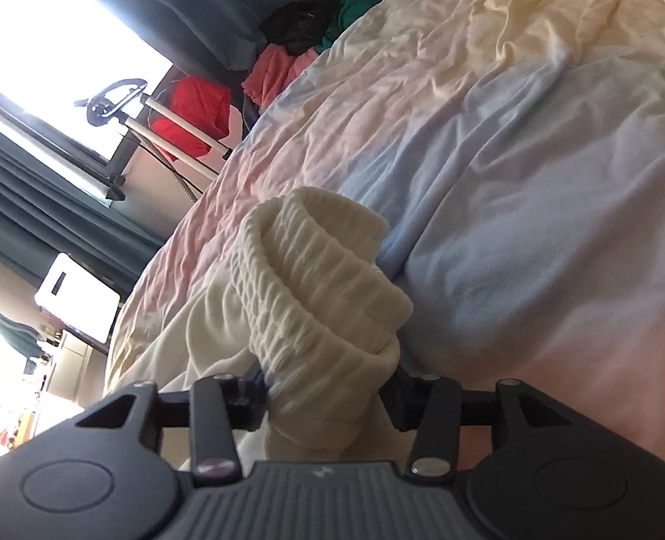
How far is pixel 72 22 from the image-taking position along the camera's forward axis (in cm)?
113.4

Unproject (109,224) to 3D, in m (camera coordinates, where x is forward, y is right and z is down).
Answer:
(1.646, -1.153, -0.238)

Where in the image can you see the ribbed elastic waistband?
(319, 285)

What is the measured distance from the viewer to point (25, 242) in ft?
5.078

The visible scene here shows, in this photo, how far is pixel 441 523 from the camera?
0.141ft

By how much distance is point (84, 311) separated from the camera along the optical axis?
126.3cm

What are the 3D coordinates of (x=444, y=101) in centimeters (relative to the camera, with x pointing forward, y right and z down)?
(29.7, 10.2, -15.2)

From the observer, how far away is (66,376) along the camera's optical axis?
120.7 cm

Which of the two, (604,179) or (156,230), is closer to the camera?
(604,179)

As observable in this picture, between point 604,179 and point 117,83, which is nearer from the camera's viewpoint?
point 604,179

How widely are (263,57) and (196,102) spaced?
335 millimetres

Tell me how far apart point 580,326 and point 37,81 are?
223.2 centimetres

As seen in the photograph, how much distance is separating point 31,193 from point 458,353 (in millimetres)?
2111

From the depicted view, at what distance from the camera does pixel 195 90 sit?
1159 millimetres

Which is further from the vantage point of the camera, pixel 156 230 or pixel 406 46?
pixel 156 230

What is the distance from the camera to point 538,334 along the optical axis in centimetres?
14.5

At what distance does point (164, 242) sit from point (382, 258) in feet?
5.968

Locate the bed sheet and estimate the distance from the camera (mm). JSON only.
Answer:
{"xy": [541, 166], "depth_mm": 188}

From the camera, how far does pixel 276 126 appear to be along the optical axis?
562mm
